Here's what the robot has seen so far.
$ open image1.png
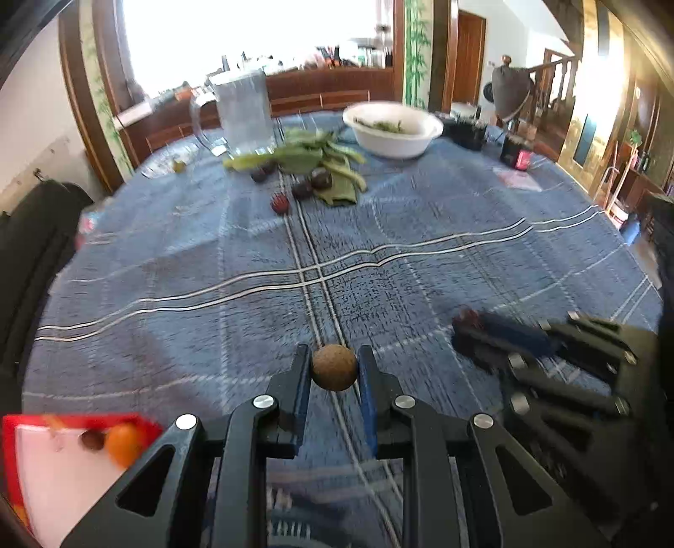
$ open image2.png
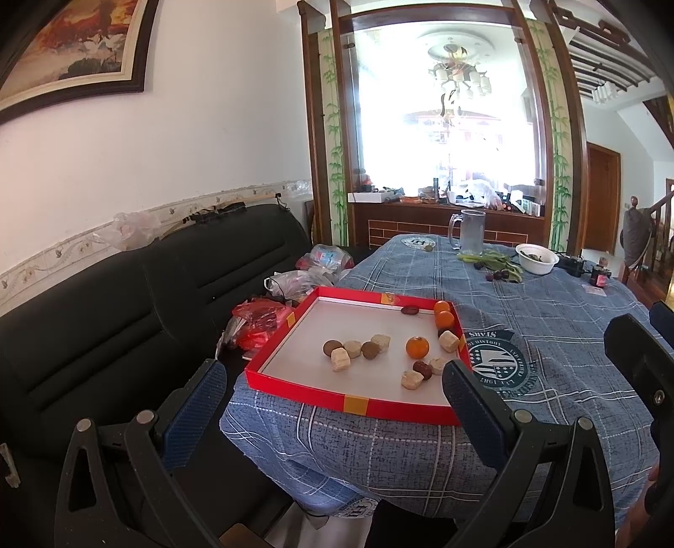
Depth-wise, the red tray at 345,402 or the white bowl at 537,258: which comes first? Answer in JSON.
{"answer": "red tray"}
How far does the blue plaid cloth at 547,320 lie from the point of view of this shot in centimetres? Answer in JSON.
{"answer_cm": 38.5}
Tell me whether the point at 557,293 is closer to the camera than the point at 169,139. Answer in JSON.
{"answer": true}
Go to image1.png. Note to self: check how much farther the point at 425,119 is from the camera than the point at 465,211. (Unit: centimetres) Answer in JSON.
{"answer_cm": 8.0}
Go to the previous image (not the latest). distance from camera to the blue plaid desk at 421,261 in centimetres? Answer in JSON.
{"answer_cm": 21.4}
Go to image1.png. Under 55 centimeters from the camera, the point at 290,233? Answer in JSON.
{"answer": true}
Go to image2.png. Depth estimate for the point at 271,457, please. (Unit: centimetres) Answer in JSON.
{"answer_cm": 32.8}
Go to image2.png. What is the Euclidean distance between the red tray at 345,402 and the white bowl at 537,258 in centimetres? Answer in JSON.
{"answer_cm": 71.5}
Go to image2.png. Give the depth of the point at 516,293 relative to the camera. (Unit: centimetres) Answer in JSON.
{"answer_cm": 49.5}
